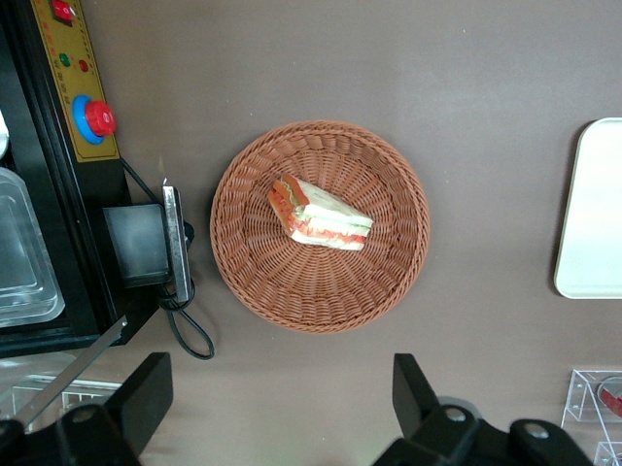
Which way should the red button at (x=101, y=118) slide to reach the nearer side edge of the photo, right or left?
left
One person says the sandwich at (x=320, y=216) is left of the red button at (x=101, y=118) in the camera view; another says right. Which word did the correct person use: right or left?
right
